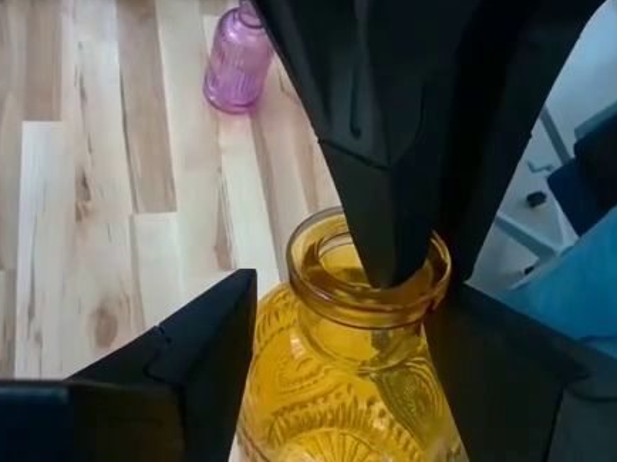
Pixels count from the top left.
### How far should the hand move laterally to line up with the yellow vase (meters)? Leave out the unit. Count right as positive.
-0.001

